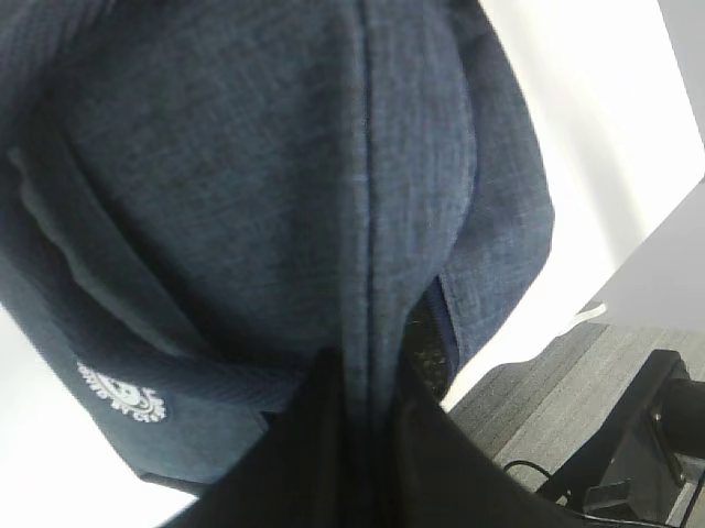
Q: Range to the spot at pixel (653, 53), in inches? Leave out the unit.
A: 23.5
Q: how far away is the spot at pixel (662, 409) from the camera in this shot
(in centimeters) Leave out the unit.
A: 55.1
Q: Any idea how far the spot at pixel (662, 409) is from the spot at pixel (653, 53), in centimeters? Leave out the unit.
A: 37.9
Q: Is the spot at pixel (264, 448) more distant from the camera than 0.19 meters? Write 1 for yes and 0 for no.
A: 0
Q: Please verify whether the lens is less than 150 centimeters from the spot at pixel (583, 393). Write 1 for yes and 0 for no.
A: 0
